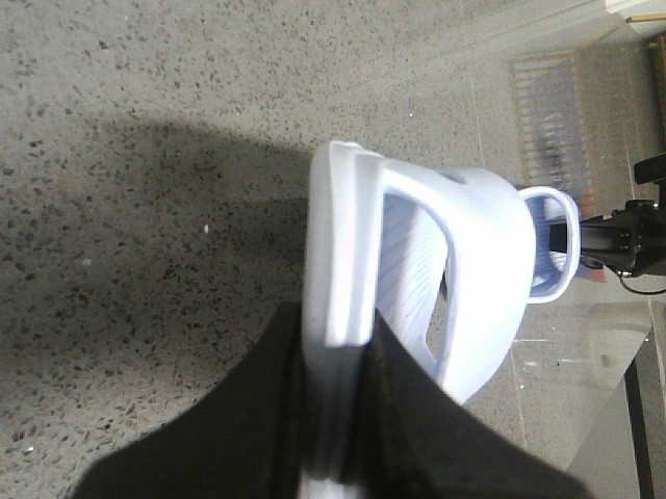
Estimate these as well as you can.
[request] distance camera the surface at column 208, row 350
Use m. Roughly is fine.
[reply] 0.21 metres
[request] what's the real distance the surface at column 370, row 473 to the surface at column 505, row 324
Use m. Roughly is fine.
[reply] 0.13 metres
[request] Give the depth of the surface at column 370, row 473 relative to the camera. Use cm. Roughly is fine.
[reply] 8 centimetres
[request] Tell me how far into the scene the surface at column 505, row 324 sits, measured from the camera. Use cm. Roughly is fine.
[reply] 20 centimetres
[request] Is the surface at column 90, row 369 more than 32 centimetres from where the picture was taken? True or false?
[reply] false
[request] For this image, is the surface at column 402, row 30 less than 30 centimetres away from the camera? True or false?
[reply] false
